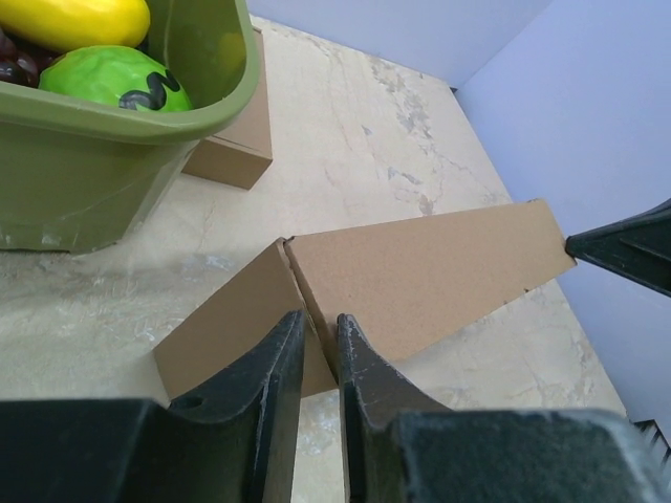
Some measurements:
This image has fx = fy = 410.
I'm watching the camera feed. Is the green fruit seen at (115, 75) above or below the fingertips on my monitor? The green fruit seen at (115, 75) appears above the fingertips in the photo.
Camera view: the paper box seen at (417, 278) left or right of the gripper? The answer is right.
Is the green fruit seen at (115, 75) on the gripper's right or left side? That's left.
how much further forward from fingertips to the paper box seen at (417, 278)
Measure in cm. The paper box seen at (417, 278) is 4.1 cm ahead.
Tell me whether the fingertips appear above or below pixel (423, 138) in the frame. In the frame, the fingertips are below pixel (423, 138).
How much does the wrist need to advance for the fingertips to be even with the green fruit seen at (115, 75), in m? About 0.126 m, forward only.
